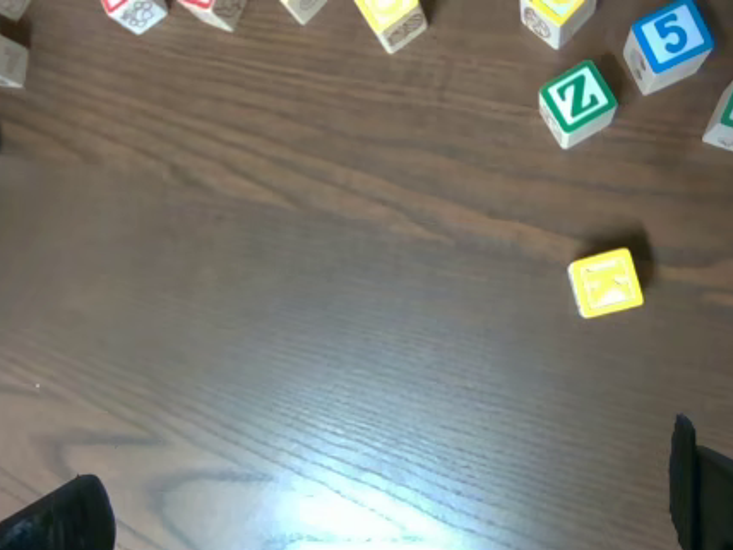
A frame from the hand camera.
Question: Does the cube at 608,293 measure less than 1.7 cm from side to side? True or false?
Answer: False

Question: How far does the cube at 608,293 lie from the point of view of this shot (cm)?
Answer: 28.6

